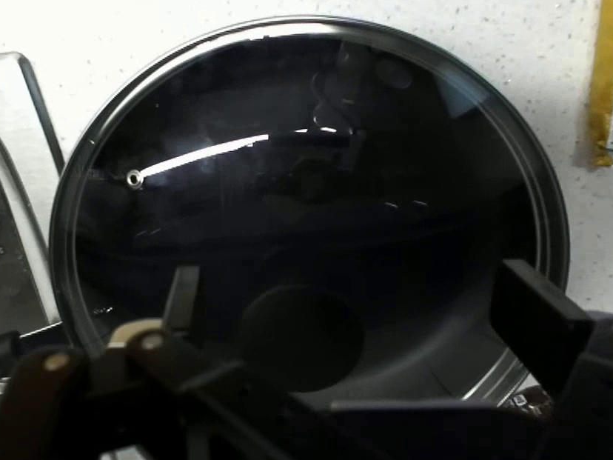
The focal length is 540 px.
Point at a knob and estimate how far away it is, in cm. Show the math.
Position in the image: (303, 338)
Endpoints: (247, 307), (353, 369)
Size in pixels = √((353 − 247)² + (369 − 307)²) = 123 px
True size ≈ 5.6 cm
Depth = focal length × true size / size in pixels = 540 × 5.6 / 123 = 24.6 cm
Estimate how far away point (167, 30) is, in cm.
31.6
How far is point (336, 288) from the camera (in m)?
0.359
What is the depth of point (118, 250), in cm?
35.0
